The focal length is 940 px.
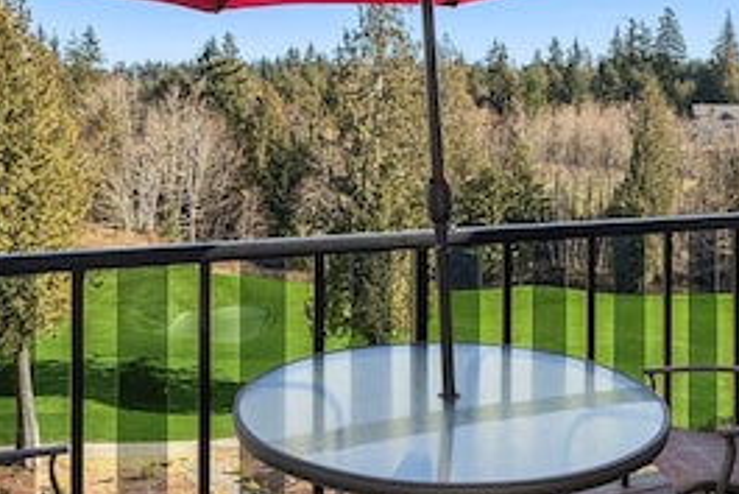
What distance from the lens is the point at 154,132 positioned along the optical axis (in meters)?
26.9

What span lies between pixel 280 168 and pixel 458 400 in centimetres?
2418

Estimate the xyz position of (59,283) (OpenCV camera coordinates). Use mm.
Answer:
(-7910, 893, 24661)

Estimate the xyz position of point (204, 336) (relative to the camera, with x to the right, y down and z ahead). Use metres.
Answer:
(-0.55, 0.29, 3.21)

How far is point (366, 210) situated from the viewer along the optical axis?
25030 mm

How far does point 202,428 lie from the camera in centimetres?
311

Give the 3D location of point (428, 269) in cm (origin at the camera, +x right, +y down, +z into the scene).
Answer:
(22, 8, 353)

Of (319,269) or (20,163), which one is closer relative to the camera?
(319,269)

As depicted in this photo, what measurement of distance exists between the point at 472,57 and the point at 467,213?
15.3ft

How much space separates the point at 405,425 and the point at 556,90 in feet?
80.8

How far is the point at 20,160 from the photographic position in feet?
78.4

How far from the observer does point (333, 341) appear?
90.0ft

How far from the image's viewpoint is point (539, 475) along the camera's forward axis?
6.21 ft

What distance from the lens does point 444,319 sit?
7.84 ft

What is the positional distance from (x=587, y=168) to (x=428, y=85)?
22926mm

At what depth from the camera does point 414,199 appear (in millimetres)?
25281

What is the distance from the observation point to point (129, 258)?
2.84 m

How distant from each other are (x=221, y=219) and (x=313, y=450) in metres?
24.6

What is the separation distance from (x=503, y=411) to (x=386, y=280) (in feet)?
62.1
